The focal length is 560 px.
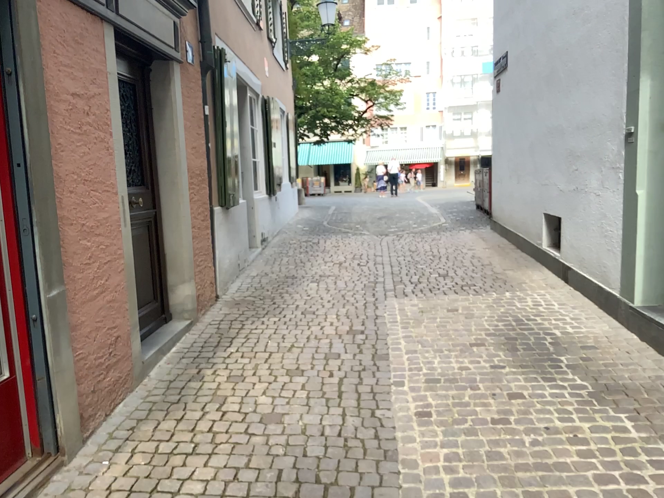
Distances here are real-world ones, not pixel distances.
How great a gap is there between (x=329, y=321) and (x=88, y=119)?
243cm

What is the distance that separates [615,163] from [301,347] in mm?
2680

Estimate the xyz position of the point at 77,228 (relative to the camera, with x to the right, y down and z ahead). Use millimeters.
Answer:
(-1205, -102, 2697)

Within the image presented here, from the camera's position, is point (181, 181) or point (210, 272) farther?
point (210, 272)

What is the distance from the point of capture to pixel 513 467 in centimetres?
240

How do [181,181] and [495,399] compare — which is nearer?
[495,399]

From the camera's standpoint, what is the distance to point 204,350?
391 cm

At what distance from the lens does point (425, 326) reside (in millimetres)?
4266

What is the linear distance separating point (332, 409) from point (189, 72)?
295 centimetres

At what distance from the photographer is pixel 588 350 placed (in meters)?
3.60

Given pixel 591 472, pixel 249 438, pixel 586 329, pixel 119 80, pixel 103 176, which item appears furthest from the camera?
pixel 586 329

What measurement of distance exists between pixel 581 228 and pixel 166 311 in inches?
141

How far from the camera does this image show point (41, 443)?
2527 mm

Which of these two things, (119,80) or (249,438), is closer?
(249,438)

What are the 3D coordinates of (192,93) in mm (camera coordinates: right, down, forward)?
(-1099, -1273, 4547)

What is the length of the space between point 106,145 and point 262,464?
1855mm

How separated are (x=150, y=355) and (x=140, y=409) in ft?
2.28

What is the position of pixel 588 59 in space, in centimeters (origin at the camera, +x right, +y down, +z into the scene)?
(219, -158, 464)

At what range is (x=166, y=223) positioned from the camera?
14.0 feet

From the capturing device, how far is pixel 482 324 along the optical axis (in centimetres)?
423

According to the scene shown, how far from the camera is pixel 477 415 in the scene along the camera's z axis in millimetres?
2861

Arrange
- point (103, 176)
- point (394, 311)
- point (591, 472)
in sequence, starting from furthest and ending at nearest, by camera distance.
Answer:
1. point (394, 311)
2. point (103, 176)
3. point (591, 472)

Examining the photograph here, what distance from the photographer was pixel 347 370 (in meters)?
3.51
